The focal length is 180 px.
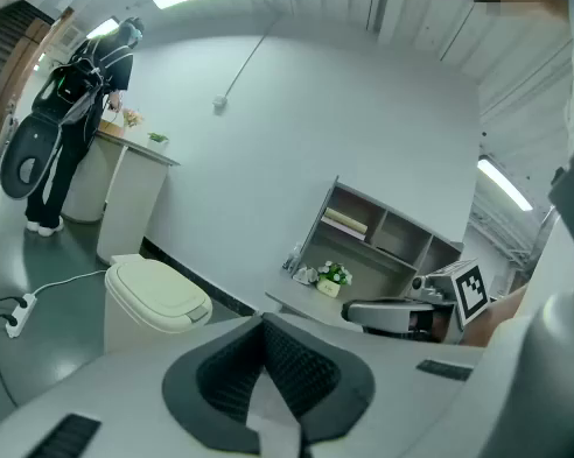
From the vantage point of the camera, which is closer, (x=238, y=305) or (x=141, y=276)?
(x=141, y=276)

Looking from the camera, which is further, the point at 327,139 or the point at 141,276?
the point at 327,139

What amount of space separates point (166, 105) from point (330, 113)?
5.009 ft

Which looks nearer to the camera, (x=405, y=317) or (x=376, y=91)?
(x=405, y=317)

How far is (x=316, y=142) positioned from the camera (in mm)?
1119

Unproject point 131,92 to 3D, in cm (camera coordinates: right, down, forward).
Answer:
(-185.4, -168.9, 130.3)

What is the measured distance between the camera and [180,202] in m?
1.224

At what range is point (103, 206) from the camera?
1.041 m

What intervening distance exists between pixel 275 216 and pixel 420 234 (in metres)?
0.975

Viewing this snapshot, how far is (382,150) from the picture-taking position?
1080 mm

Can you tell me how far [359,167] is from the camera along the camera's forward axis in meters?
1.096

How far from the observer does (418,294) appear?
217 mm

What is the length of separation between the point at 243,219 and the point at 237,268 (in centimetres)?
34.8

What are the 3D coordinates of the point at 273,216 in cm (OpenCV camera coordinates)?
(-8.8, -8.5, 115.2)

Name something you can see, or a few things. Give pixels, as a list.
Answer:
- dark grey collar (344, 379)
- dark slotted vent (55, 457)

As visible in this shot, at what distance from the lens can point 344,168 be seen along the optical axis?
110.5cm

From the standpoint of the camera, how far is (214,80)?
3.899 ft

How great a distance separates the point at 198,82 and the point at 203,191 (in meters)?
1.106
